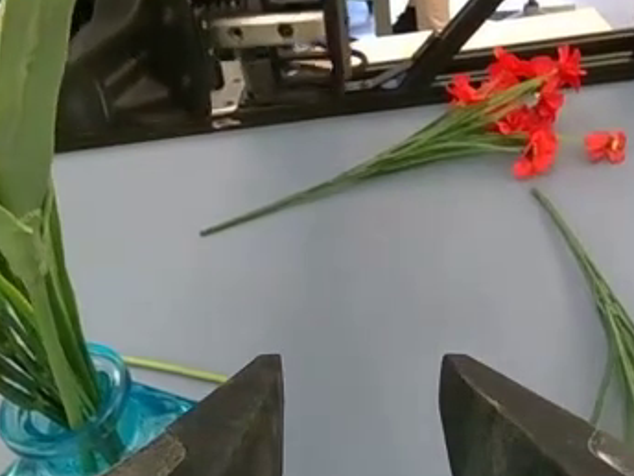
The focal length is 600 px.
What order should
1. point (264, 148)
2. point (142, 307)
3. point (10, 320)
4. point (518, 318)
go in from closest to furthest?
1. point (10, 320)
2. point (518, 318)
3. point (142, 307)
4. point (264, 148)

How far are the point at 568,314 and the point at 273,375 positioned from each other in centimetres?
30.6

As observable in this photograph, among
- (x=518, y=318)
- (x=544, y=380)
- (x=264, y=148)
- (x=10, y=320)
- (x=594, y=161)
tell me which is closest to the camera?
(x=10, y=320)

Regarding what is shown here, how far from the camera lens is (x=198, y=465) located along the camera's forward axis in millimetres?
64

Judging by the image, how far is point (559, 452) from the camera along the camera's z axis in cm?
6.7

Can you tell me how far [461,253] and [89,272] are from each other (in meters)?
0.284

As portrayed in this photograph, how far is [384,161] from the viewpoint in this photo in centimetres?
50.1

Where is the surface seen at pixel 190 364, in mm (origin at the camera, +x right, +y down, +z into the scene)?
(-81, 80, 374)

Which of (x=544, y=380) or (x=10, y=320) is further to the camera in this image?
(x=544, y=380)

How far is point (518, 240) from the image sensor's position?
16.29 inches

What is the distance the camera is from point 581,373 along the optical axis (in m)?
0.323

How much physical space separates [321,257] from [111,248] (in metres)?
0.180

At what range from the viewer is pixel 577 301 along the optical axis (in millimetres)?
363

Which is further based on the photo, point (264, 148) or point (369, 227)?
point (264, 148)

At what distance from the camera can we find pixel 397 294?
392 millimetres

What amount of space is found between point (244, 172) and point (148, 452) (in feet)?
1.594

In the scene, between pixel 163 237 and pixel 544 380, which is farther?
pixel 163 237

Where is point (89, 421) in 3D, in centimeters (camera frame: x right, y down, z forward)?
(-7.6, 6.1, 19.4)

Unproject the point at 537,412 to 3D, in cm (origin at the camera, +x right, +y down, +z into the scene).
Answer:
(2.9, 2.3, 7.9)

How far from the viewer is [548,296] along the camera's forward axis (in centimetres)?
37.0

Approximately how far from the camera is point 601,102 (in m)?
0.539

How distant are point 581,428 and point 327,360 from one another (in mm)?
290

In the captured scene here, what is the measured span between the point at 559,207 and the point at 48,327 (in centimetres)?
37.1
